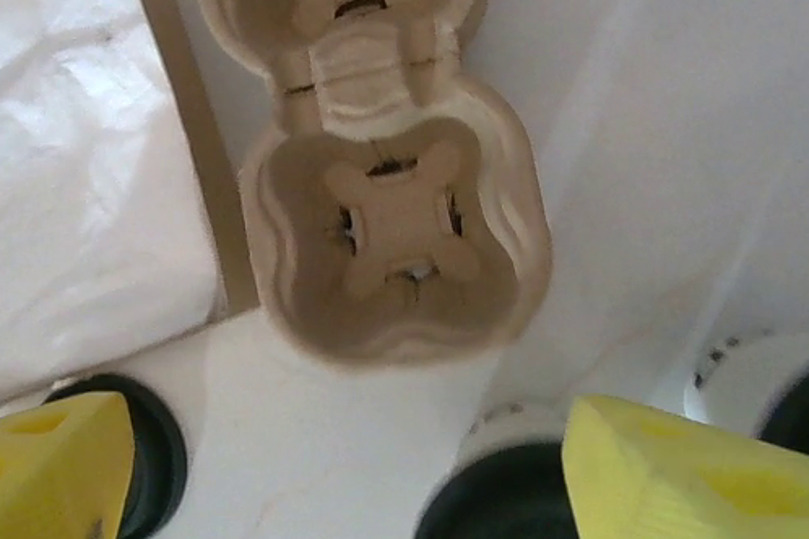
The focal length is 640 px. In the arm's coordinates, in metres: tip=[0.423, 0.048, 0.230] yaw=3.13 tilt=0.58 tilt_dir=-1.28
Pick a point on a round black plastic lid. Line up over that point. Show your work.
Round black plastic lid: at (496, 530)
Where the gripper would land: (417, 324)
Error right in the image ≈ 0.025 m
Error up in the image ≈ -0.052 m
Image right, in the arm's axes = (cos(yaw), sin(yaw)) = (cos(3.13), sin(3.13)) = (-1.000, 0.012)
Image up, in the arm's axes = (-sin(yaw), cos(yaw)) = (-0.012, -1.000)
Move = error right × image right + error up × image up = 0.025 × (-1.000, 0.012) + (-0.052) × (-0.012, -1.000) = (-0.024, 0.052) m
Goal = tip + move = (0.423, 0.048) + (-0.024, 0.052) = (0.399, 0.100) m
Length of the move = √((-0.024)² + 0.052²) = 0.057 m
Lined up to begin with (within 0.02 m)? 0.057 ≥ 0.02, so no
